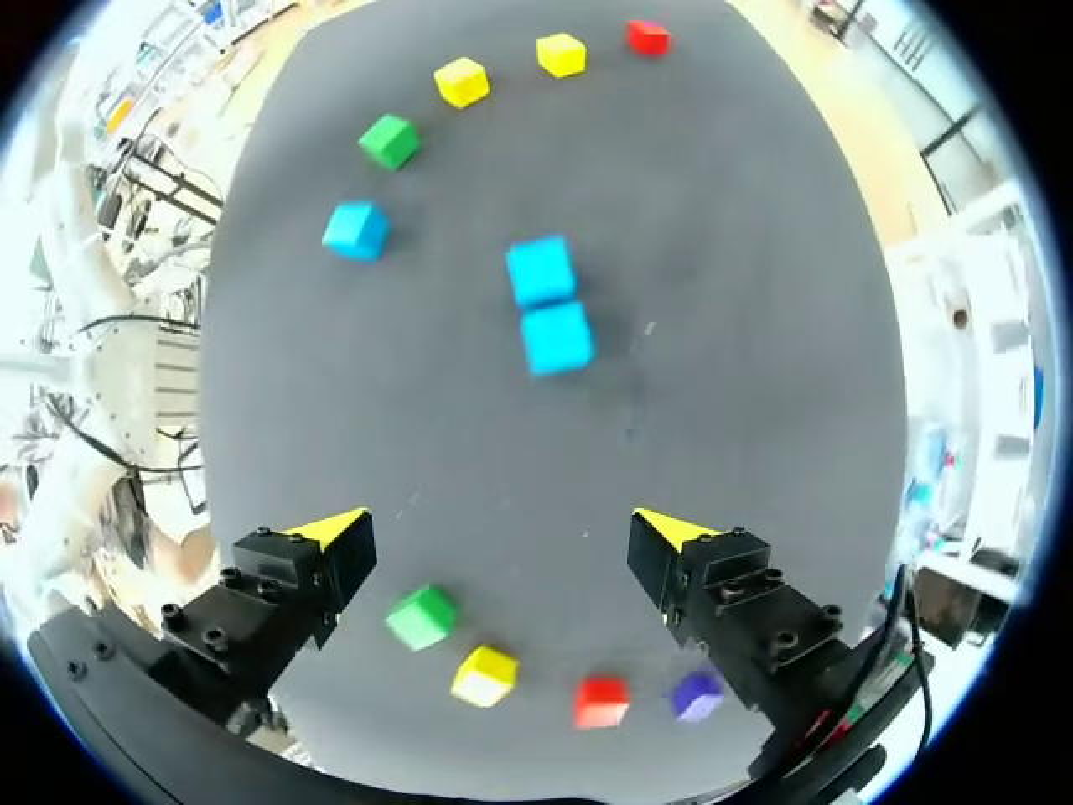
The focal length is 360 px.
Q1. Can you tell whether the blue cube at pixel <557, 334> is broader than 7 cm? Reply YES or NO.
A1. NO

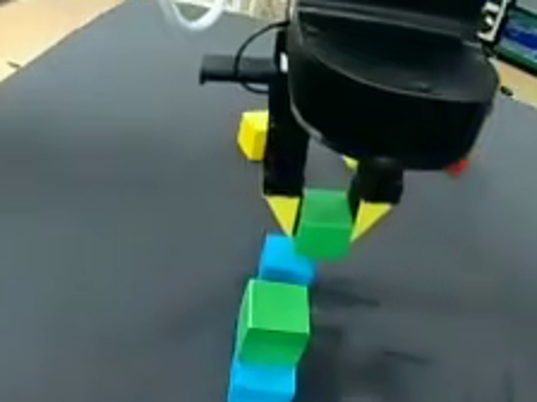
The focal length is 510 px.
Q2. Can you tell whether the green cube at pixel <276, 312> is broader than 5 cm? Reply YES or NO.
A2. NO

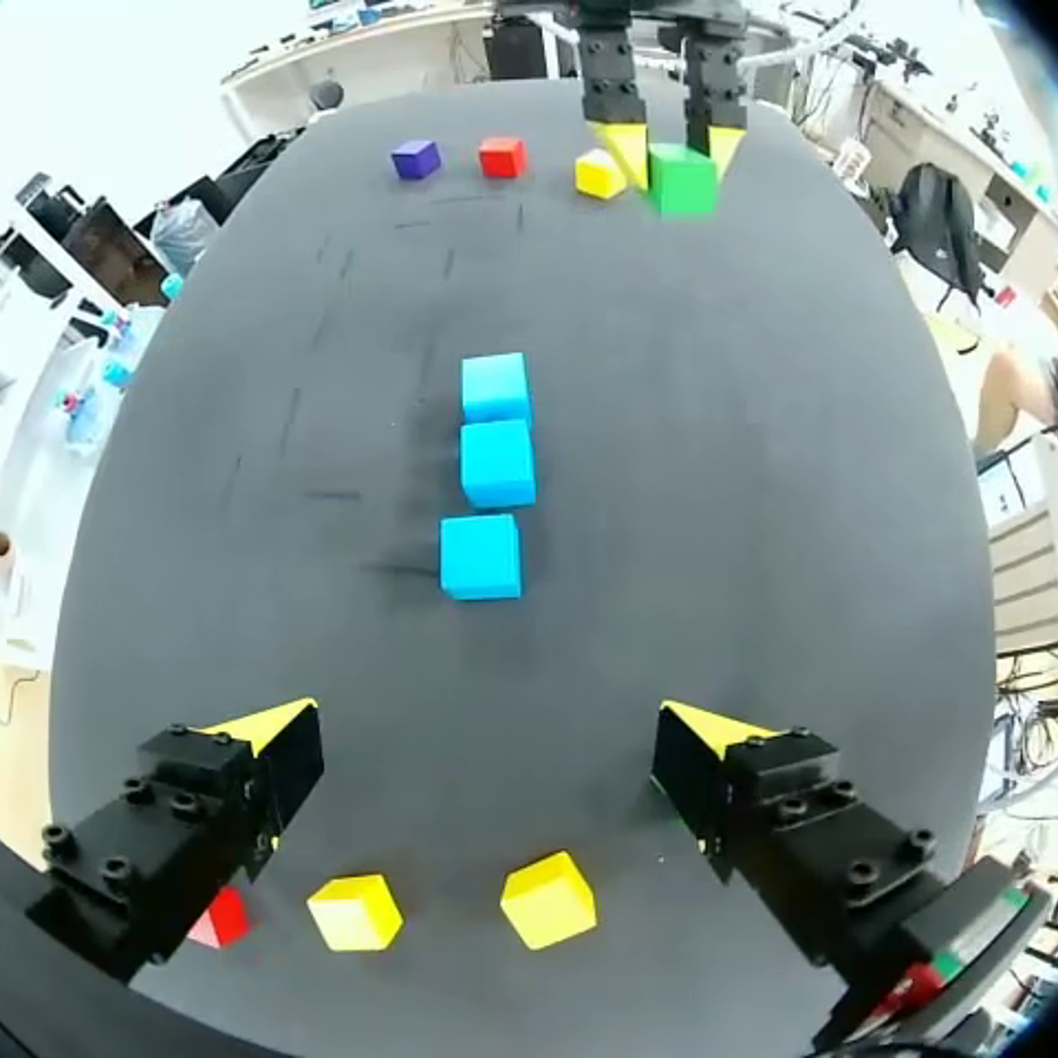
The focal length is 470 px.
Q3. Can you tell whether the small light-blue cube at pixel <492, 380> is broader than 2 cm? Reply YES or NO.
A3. YES

